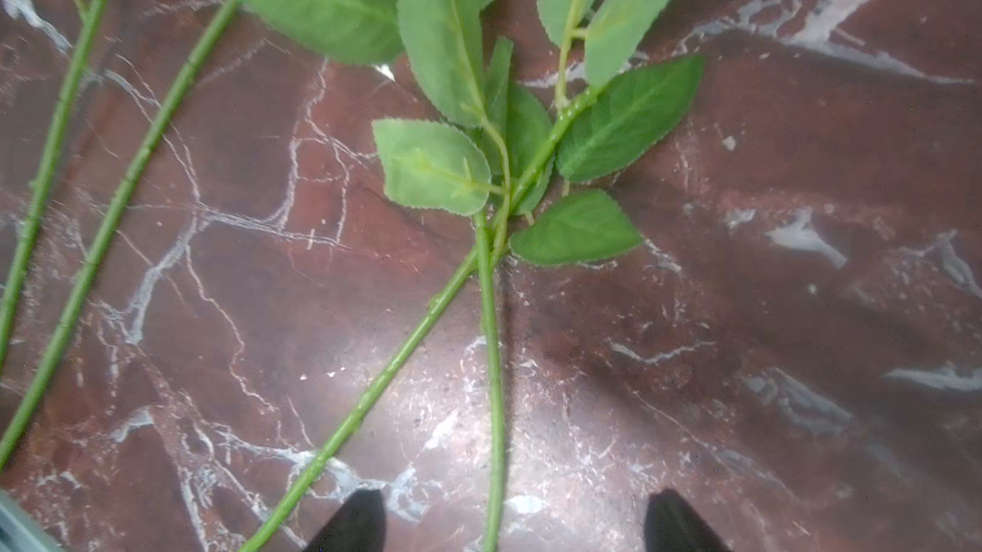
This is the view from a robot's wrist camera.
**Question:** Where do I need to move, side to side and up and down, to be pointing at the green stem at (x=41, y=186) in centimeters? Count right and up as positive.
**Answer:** (-26.5, 2.9)

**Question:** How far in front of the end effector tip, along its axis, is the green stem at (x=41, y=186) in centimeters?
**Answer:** 16.0

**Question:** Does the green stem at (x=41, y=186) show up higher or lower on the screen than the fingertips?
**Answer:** higher

